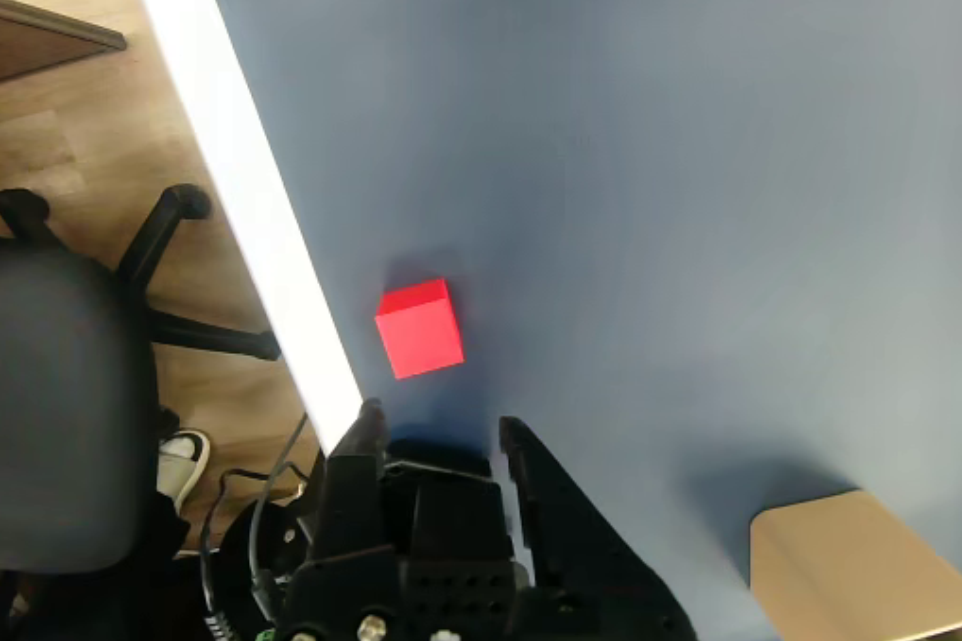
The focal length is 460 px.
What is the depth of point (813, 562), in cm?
22.6
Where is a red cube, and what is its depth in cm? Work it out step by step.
Pixel: (420, 328)
Edges: (381, 338), (456, 319)
Span in the image = √((456 − 381)² + (338 − 319)²) = 77 px
Physical span ≈ 3.0 cm
Distance = focal length × physical span / span in the image = 460 × 3.0 / 77 = 17.9 cm
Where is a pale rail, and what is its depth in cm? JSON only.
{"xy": [256, 220], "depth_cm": 19.1}
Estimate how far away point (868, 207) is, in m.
0.204
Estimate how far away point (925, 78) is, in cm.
18.6
